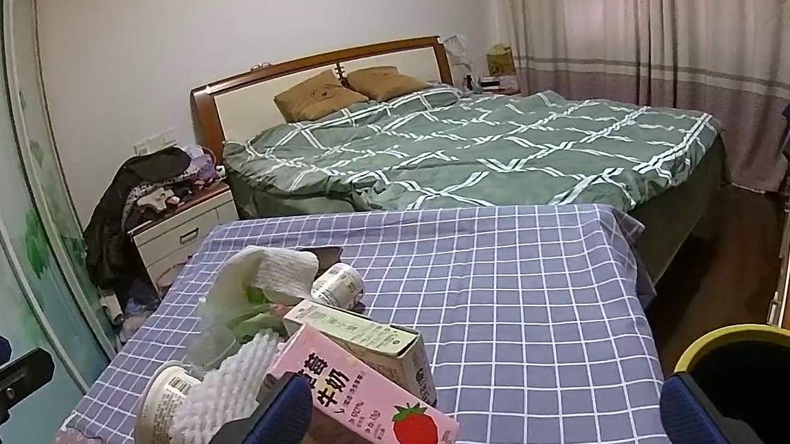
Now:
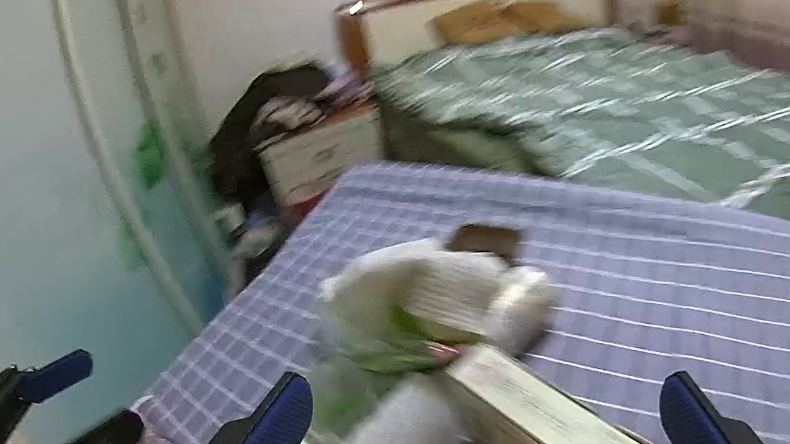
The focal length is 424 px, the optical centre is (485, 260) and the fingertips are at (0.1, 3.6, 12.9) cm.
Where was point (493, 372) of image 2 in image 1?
[308, 311]
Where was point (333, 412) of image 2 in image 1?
[210, 355]
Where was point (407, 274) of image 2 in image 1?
[253, 262]
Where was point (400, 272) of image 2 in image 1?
[248, 261]
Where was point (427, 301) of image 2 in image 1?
[266, 277]
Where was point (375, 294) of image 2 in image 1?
[233, 279]
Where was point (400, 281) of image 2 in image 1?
[249, 268]
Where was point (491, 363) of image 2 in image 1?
[308, 307]
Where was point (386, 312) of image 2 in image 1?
[241, 290]
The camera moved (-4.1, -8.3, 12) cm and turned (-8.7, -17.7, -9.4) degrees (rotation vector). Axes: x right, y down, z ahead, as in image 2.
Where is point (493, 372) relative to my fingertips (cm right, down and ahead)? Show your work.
Match in image 1: (308, 311)
Lens distortion: small
Corrected for the turn = (308, 311) rotated by (8.7, 17.7, 9.4) degrees = (448, 228)
Shift in y = 228 - 372 = -144 px
Pixels from centre = 228 - 260 = -32 px
Depth = (focal length * move down - pixels from centre * move ahead) / shift = (424 * (-8.3) - (-32) * 12) / (-144) = (-3519.2 - (-384)) / (-144) = -3135.2 / (-144) = 21.8 cm
Right of the camera: about 0.4 cm
Down from the camera: about 6.0 cm
From the fingertips = (right, down, depth) - fingertips = (0.4, 6.0, 21.8) - (0.1, 3.6, 12.9) = (0.3, 2.4, 8.9) cm
Between the fingers? no
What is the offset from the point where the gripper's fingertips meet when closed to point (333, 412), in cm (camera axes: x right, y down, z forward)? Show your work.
Match in image 1: (210, 355)
Lens distortion: large, but it mostly cancels out here
Corrected for the turn = (210, 355) rotated by (8.7, 17.7, 9.4) degrees = (367, 251)
Shift in y = 251 - 412 = -161 px
Pixels from centre = 251 - 260 = -9 px
Depth = (focal length * move down - pixels from centre * move ahead) / shift = (424 * (-8.3) - (-9) * 12) / (-161) = (-3519.2 - (-108)) / (-161) = -3411.2 / (-161) = 21.2 cm
Right of the camera: about -8.4 cm
Down from the camera: about 8.4 cm
From the fingertips = (right, down, depth) - fingertips = (-8.4, 8.4, 21.2) - (0.1, 3.6, 12.9) = (-8.5, 4.8, 8.3) cm
Between the fingers? no
